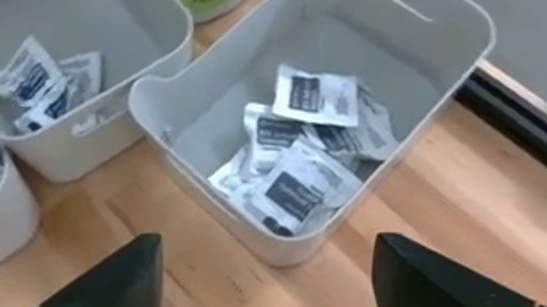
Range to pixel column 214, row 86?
397 mm.

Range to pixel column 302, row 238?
288 mm.

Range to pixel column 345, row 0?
424 mm.

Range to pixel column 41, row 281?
353 mm.

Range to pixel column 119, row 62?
426 mm.

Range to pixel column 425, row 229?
377 mm.

